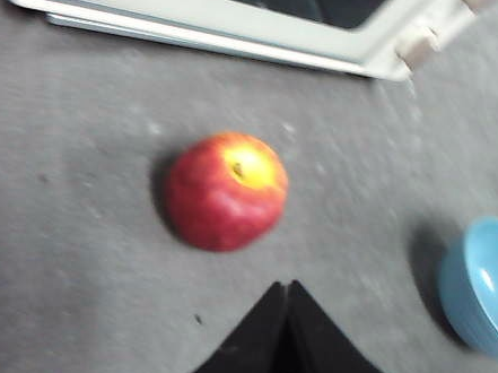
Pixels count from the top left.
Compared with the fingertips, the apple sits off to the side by 3.7 centimetres to the left.
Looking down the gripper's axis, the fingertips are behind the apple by 16.7 centimetres.
